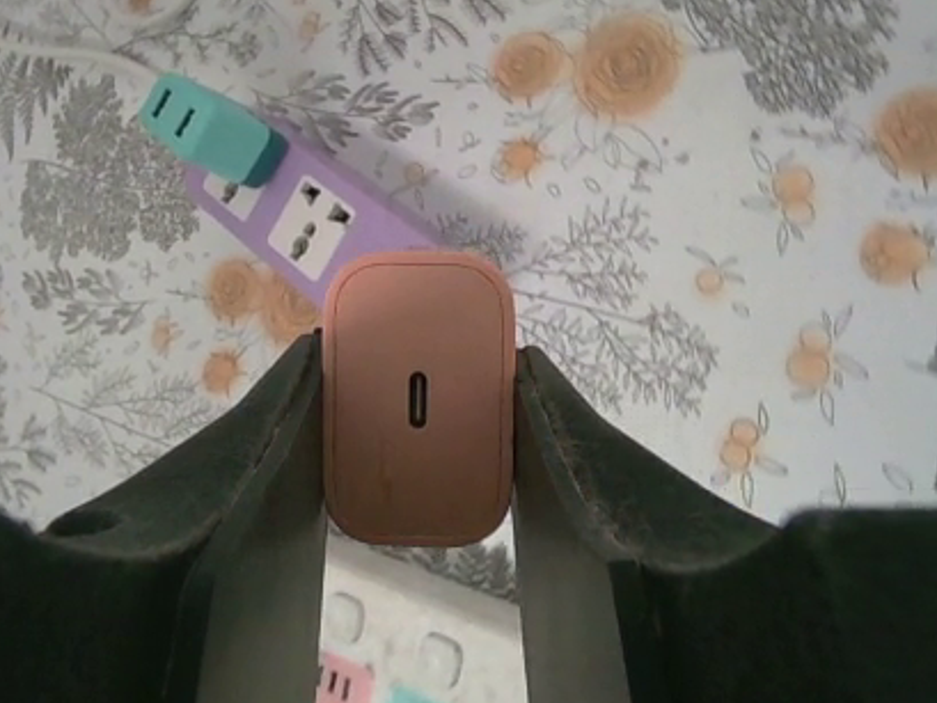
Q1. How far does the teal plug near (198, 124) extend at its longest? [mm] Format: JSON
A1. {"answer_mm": 56}

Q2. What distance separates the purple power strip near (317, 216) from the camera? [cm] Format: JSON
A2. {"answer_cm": 36.7}

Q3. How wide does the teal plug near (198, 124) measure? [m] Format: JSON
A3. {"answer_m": 0.027}

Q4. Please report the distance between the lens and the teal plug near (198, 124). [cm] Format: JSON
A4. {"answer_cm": 34.5}

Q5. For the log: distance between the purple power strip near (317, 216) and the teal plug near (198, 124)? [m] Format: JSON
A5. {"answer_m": 0.059}

